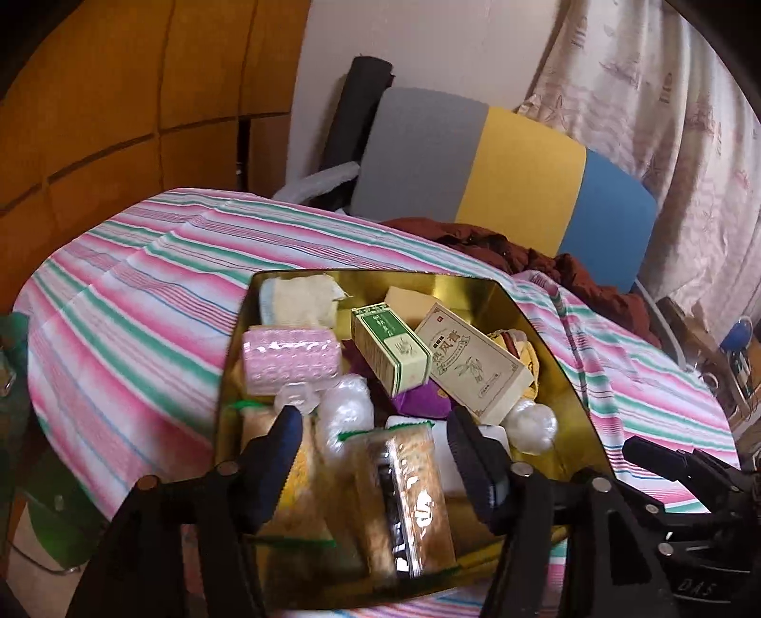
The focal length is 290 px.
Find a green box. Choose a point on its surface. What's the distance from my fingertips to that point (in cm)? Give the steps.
Where the fingertips would meet: pixel (373, 408), depth ≈ 13.1 cm
Green box: pixel (390, 354), depth ≈ 19.2 cm
Forward = object depth - fingertip depth = 19.2 - 13.1 = 6.1 cm
Right of the fingertips ≈ 1.1 cm
Down from the fingertips ≈ -2.0 cm
Total distance = √(forward² + right² + down²) = √(6.1² + 1.1² + (-2.0)²) = 6.5 cm
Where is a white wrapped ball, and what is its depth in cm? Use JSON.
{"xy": [531, 423], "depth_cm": 19.9}
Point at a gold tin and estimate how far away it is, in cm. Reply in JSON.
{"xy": [569, 413], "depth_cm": 21.3}
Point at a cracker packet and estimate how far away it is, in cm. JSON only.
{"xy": [404, 495], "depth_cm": 14.6}
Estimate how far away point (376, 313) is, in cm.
22.6
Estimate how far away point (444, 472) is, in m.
0.17
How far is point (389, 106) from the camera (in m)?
0.81
